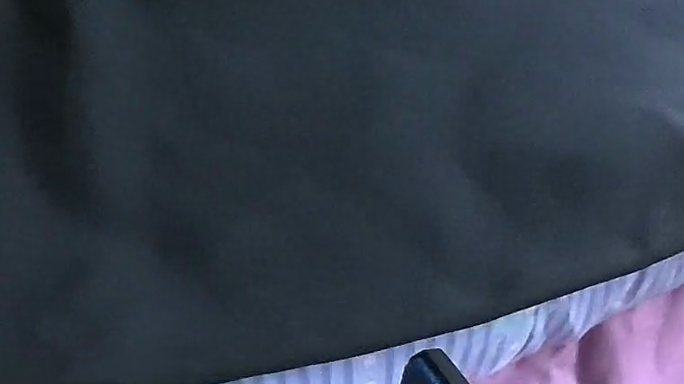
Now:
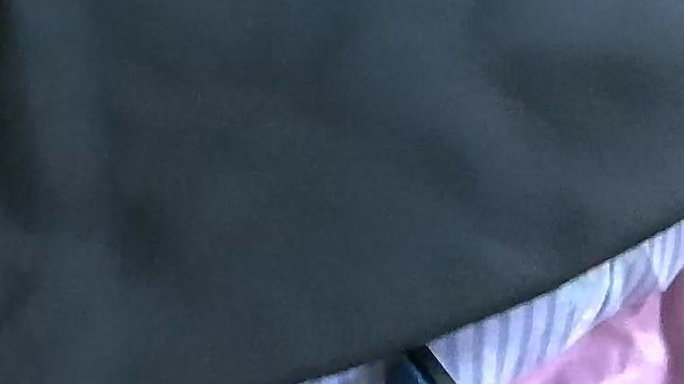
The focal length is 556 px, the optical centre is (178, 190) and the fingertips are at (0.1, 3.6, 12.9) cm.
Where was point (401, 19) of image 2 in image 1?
[408, 103]
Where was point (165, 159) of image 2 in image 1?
[203, 183]
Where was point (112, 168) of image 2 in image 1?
[159, 185]
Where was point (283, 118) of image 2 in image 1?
[302, 168]
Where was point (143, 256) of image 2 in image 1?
[179, 256]
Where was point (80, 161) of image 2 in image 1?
[132, 175]
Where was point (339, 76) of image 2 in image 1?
[350, 141]
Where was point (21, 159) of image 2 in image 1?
[76, 164]
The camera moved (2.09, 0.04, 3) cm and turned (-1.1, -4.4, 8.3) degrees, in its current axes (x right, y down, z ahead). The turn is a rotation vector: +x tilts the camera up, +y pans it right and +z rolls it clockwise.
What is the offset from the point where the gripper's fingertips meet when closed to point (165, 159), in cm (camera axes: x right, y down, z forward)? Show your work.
Match in image 1: (203, 183)
Lens distortion: small
With the camera's turn undone = (203, 183) rotated by (1.1, 4.4, -8.3) degrees = (244, 166)
Shift in x = 244 − 165 = 79 px
Pixels from centre = 244 − 178 = 66 px
Depth = (focal length × move right − pixels from centre × move ahead) ÷ shift = (556 × 2.09 − 66 × 3) ÷ 79 = (1162.04 − 198) ÷ 79 = 964.04 ÷ 79 = 12.2 cm
Right of the camera = (x − centre x) × depth ÷ focal length = (165 − 178) × 12.2 ÷ 556 = -0.3 cm
Down from the camera = (y − centre y) × depth ÷ focal length = (159 − 190) × 12.2 ÷ 556 = -0.7 cm
From the fingertips = (right, down, depth) − fingertips = (-0.3, -0.7, 12.2) − (0.1, 3.6, 12.9) = (-0.4, -4.3, -0.7) cm
Between the fingers? no
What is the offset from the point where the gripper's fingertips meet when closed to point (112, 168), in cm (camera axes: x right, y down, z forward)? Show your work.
Match in image 1: (159, 185)
Lens distortion: small
With the camera's turn undone = (159, 185) rotated by (1.1, 4.4, -8.3) degrees = (200, 174)
Shift in x = 200 − 112 = 88 px
Pixels from centre = 200 − 178 = 22 px
Depth = (focal length × move right − pixels from centre × move ahead) ÷ shift = (556 × 2.09 − 22 × 3) ÷ 88 = (1162.04 − 66) ÷ 88 = 1096.04 ÷ 88 = 12.5 cm
Right of the camera = (x − centre x) × depth ÷ focal length = (112 − 178) × 12.5 ÷ 556 = -1.5 cm
Down from the camera = (y − centre y) × depth ÷ focal length = (168 − 190) × 12.5 ÷ 556 = -0.5 cm
From the fingertips = (right, down, depth) − fingertips = (-1.5, -0.5, 12.5) − (0.1, 3.6, 12.9) = (-1.6, -4.1, -0.4) cm
Between the fingers? no
